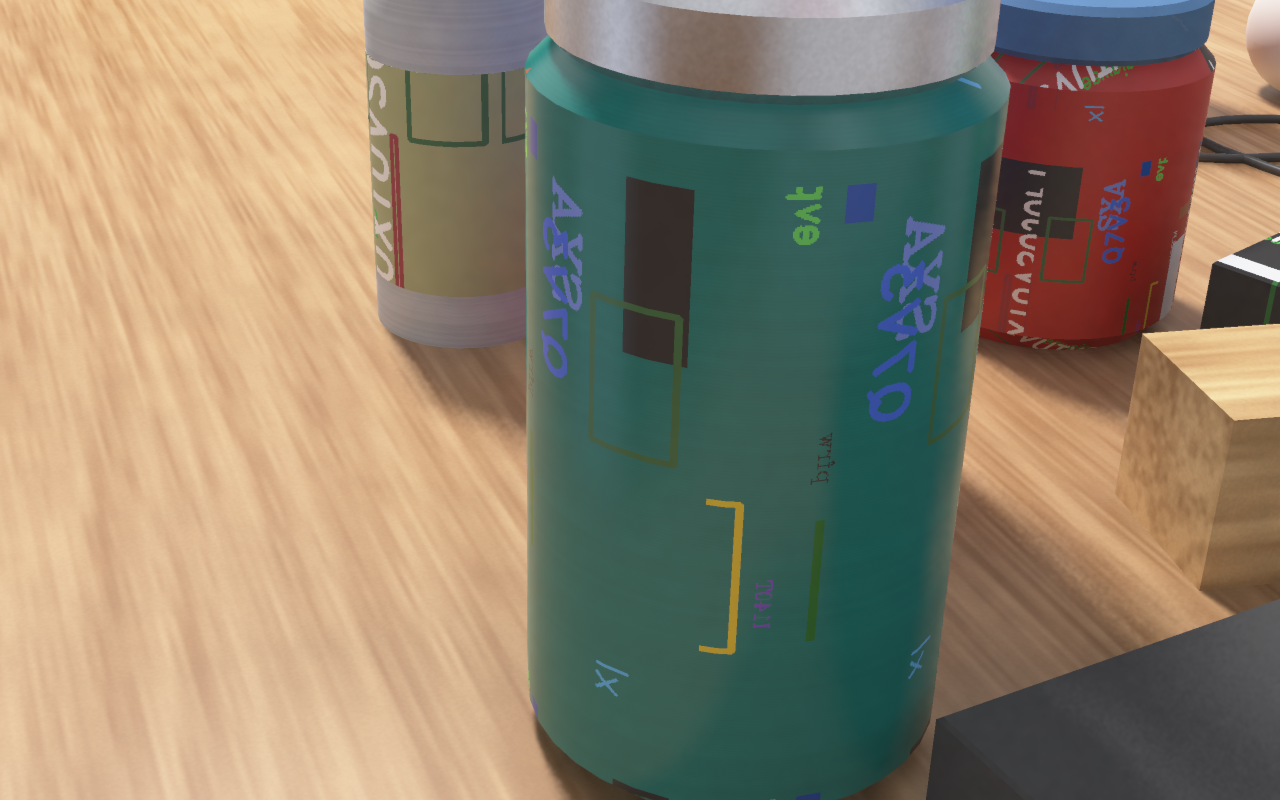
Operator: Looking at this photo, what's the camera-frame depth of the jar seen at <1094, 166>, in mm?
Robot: Looks like 452 millimetres.
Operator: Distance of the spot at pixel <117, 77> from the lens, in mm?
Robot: I'd say 674 millimetres.
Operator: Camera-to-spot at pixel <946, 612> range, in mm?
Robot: The spot at pixel <946, 612> sits about 370 millimetres away.
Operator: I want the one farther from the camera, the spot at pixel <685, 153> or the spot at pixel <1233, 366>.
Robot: The spot at pixel <1233, 366> is deeper.
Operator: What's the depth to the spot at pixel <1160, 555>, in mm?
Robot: The camera is 391 millimetres from the spot at pixel <1160, 555>.
